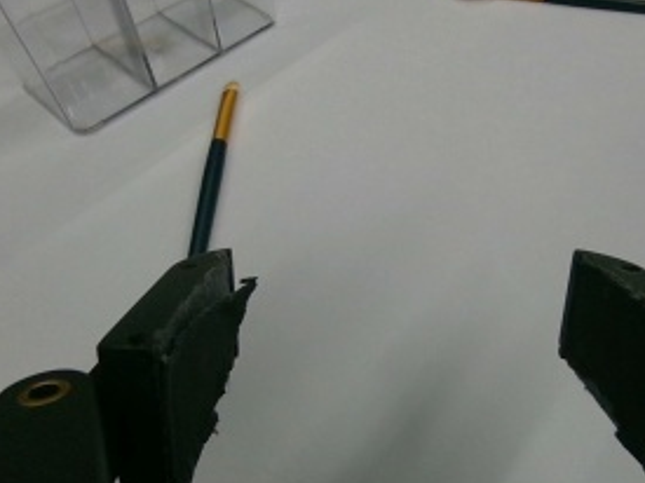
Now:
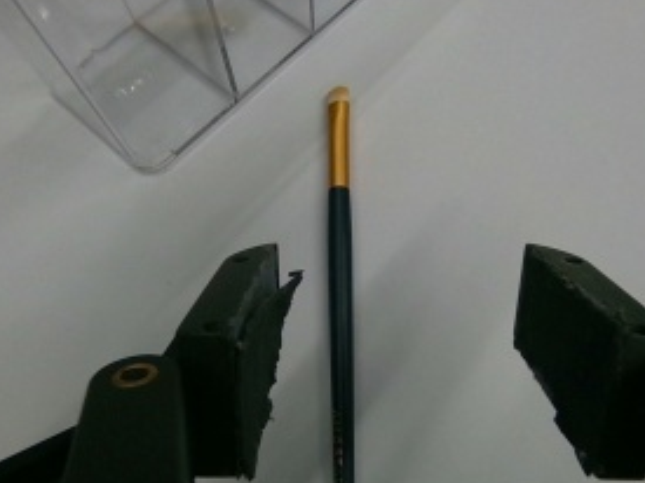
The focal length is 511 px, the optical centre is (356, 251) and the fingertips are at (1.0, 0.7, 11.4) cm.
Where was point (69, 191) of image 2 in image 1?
[19, 145]
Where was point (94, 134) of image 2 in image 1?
[48, 110]
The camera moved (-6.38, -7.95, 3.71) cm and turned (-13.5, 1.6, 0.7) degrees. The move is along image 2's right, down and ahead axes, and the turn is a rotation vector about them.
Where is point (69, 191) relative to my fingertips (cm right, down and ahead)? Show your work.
In image 1: (19, 145)
Lens distortion: small
Without the rotation = (19, 145) rotated by (13.5, -1.6, -0.7) degrees = (-33, 11)
Parallax in y = 11 - 191 = -180 px
Pixels from centre = 11 - 251 = -240 px
Depth = (focal length * move down - pixels from centre * move ahead) / parallax = (511 * (-7.95) - (-240) * 3.71) / (-180) = (-4062.45 - (-890.4)) / (-180) = -3172.05 / (-180) = 17.6 cm
Right of the camera = (x - centre x) * depth / focal length = (69 - 356) * 17.6 / 511 = -9.9 cm
Down from the camera = (y - centre y) * depth / focal length = (191 - 251) * 17.6 / 511 = -2.1 cm
Offset = (right, down, depth) - fingertips = (-9.9, -2.1, 17.6) - (1.0, 0.7, 11.4) = (-10.9, -2.8, 6.2) cm
Between the fingers? no
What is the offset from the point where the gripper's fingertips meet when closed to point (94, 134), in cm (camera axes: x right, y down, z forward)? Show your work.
In image 1: (48, 110)
Lens distortion: small
Without the rotation = (48, 110) rotated by (13.5, -1.6, -0.7) degrees = (-7, -31)
Parallax in y = -31 - 134 = -165 px
Pixels from centre = -31 - 251 = -282 px
Depth = (focal length * move down - pixels from centre * move ahead) / parallax = (511 * (-7.95) - (-282) * 3.71) / (-165) = (-4062.45 - (-1046.22)) / (-165) = -3016.23 / (-165) = 18.3 cm
Right of the camera = (x - centre x) * depth / focal length = (94 - 356) * 18.3 / 511 = -9.4 cm
Down from the camera = (y - centre y) * depth / focal length = (134 - 251) * 18.3 / 511 = -4.2 cm
Offset = (right, down, depth) - fingertips = (-9.4, -4.2, 18.3) - (1.0, 0.7, 11.4) = (-10.4, -4.9, 6.9) cm
Between the fingers? no
